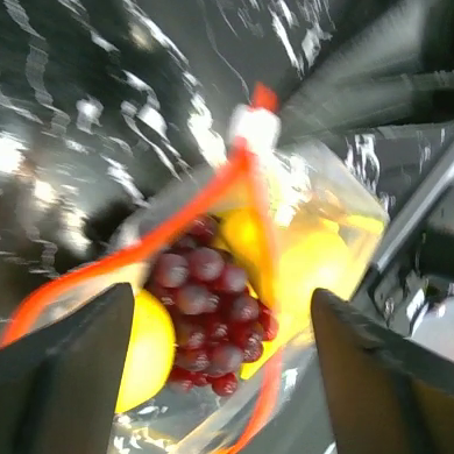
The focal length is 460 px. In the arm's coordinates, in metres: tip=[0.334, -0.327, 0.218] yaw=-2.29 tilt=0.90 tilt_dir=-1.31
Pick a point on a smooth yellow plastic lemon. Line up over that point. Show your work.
Smooth yellow plastic lemon: at (149, 359)
Spot straight below the gripper: (55, 222)
Offset right in the picture ~ 0.029 m
Offset up in the picture ~ -0.074 m
Picture right, in the arm's axes = (cos(yaw), sin(yaw)) = (cos(-2.29), sin(-2.29)) = (-0.659, -0.752)
Picture up, in the arm's axes = (-sin(yaw), cos(yaw)) = (0.752, -0.659)
Move = offset right * picture right + offset up * picture up = 0.029 * (-0.659, -0.752) + (-0.074) * (0.752, -0.659) = (-0.075, 0.027) m
Target = tip + move = (0.334, -0.327) + (-0.075, 0.027) = (0.259, -0.300) m
Distance to move = sqrt((-0.075)**2 + 0.027**2) = 0.080 m
Lined up to begin with (within 0.02 m)? 0.080 >= 0.02, so no
